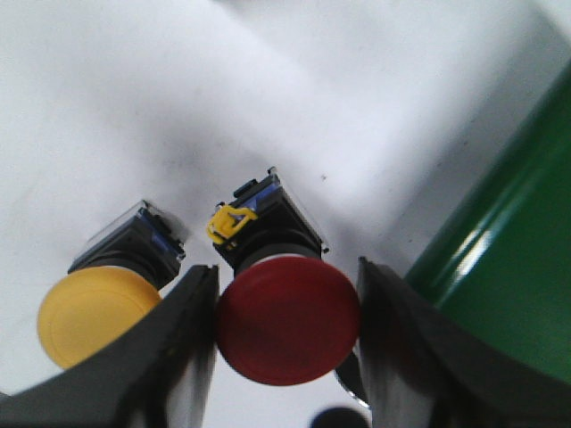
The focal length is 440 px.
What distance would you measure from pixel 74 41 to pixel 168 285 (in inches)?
4.63

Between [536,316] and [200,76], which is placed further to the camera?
[200,76]

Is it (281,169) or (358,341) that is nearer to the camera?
(358,341)

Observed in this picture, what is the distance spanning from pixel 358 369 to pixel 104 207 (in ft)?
0.43

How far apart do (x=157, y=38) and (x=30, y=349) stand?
15.8 cm

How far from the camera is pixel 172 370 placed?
79 millimetres

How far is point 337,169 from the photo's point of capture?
8.52 inches

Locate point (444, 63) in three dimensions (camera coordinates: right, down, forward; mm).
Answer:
(76, -63, 212)

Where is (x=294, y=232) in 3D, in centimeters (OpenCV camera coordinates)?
(0.3, 1.3, 14.6)

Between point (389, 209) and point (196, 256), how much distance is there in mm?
101

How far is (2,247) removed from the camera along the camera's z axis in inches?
7.78

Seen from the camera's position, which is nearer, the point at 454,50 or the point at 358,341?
the point at 358,341

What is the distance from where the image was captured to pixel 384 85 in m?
0.21

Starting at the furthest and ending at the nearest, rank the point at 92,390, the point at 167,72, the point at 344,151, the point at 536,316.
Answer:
1. the point at 344,151
2. the point at 167,72
3. the point at 536,316
4. the point at 92,390

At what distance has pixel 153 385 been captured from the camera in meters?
0.07

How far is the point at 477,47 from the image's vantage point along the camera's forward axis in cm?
21.2

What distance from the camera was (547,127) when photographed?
0.16 m

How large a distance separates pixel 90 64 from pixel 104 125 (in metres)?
0.03

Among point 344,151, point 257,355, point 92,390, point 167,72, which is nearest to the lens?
point 92,390

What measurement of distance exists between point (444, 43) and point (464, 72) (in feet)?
0.06

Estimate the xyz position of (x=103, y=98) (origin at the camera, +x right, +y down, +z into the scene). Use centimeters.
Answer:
(-7.9, -4.1, 19.0)

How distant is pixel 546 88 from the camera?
0.728 feet

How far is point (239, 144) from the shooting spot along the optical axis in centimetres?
20.5
